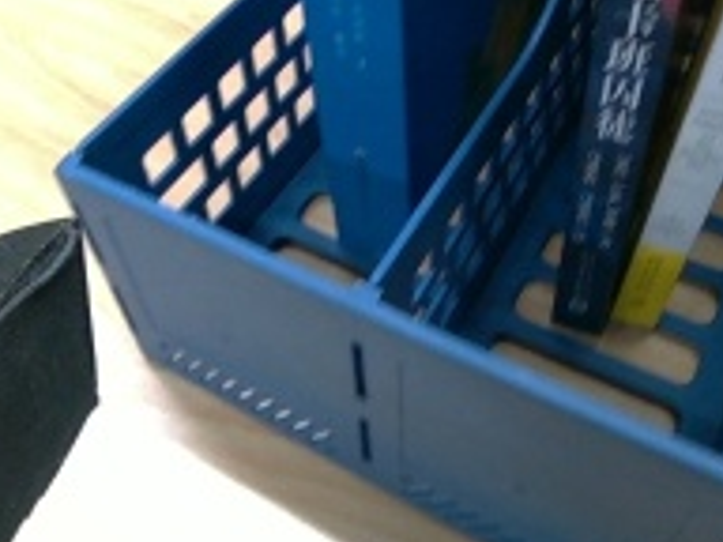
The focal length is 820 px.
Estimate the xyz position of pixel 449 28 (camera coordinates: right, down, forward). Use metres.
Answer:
(0.025, -0.069, 0.227)

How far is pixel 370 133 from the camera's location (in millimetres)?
232

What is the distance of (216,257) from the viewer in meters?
0.181

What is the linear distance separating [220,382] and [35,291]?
0.165 metres

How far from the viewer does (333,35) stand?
0.682ft

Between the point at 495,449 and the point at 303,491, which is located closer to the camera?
the point at 495,449

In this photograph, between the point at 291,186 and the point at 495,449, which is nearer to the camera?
the point at 495,449

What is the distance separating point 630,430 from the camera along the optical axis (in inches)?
5.81

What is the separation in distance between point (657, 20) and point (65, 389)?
135mm

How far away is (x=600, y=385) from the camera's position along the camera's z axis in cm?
25.2

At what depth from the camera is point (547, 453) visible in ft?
0.549

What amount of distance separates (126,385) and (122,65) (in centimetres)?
15.9

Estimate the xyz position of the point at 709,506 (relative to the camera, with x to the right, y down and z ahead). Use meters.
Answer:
(0.063, 0.042, 0.150)

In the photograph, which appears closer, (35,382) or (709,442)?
(35,382)

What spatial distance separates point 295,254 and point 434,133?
0.070 meters

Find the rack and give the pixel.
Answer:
[453,412]

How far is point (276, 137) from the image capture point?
0.297m

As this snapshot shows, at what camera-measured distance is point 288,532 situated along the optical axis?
23.1 cm

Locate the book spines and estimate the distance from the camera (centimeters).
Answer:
(698, 35), 18.0 centimeters
